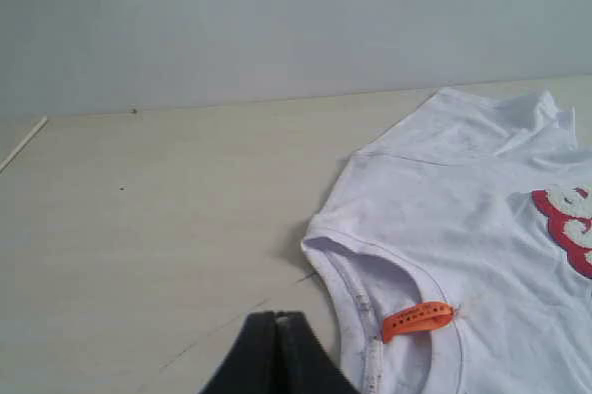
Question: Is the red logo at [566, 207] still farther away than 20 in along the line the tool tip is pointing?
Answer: no

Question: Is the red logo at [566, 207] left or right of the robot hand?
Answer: right

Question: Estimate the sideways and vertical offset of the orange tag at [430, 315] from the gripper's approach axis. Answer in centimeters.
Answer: right 10.3 cm / down 10.1 cm

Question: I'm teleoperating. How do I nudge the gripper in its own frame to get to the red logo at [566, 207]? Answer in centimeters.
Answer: right 24.4 cm / down 6.5 cm / forward 28.9 cm

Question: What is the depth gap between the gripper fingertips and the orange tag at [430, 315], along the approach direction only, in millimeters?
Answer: 180 mm

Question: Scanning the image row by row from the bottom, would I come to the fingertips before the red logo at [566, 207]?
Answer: yes

